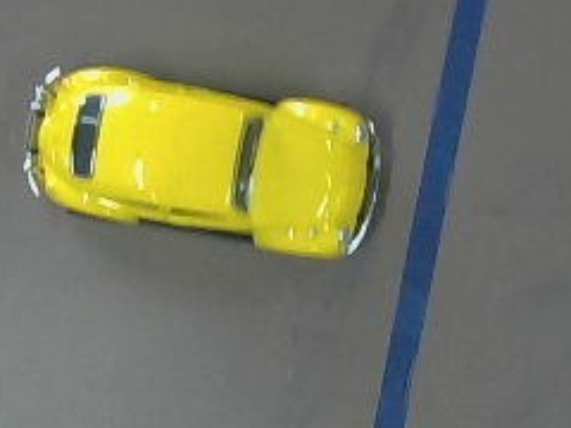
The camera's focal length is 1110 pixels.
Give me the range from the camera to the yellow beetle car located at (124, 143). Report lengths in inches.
~13.2 inches
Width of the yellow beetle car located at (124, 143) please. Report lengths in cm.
~4.3 centimetres
